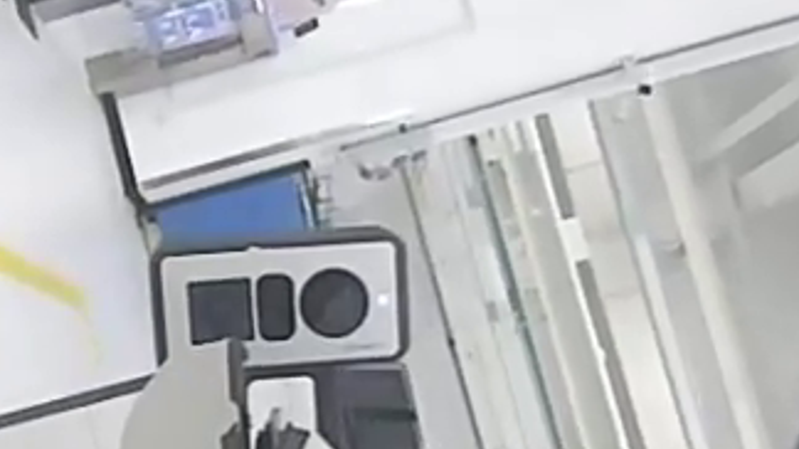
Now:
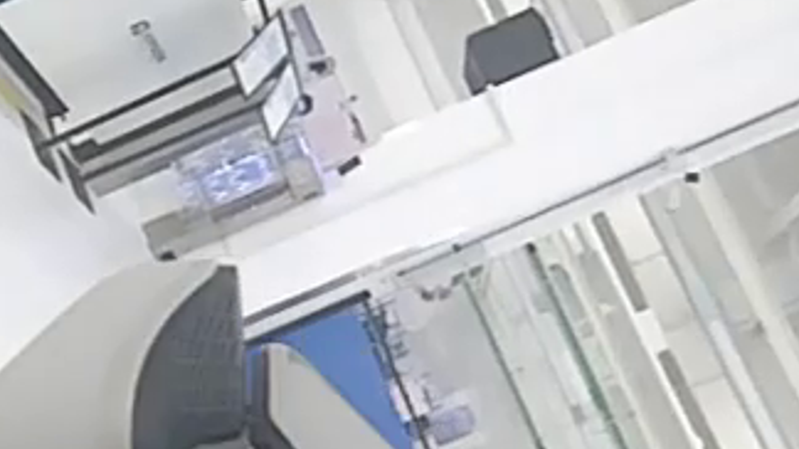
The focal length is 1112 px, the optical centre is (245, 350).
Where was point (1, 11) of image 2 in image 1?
out of view
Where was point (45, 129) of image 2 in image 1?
out of view
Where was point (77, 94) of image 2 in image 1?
out of view
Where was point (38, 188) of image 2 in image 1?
out of view
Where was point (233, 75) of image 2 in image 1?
out of view
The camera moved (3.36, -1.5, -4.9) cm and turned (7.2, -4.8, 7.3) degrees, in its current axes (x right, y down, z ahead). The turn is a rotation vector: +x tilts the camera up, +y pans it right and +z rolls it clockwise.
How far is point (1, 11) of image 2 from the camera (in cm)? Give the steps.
In image 1: out of view, so can't triangulate
Estimated depth ≈ 329.2 cm
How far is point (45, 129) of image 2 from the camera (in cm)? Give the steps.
In image 1: out of view, so can't triangulate
Estimated depth ≈ 391.8 cm
